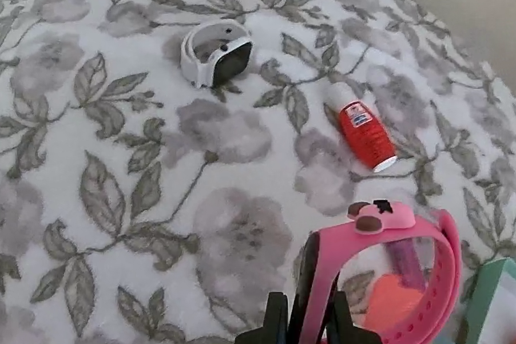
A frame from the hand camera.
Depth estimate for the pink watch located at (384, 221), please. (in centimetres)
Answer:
9.5 cm.
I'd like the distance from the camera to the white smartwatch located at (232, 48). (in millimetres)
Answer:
220 mm.
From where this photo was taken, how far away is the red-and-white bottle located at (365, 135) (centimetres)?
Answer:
24.9 cm.
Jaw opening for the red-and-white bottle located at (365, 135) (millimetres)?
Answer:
29 mm.
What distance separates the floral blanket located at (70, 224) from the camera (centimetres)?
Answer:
17.7 cm.
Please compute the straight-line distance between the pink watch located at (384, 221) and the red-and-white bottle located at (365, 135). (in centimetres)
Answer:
16.6 cm.
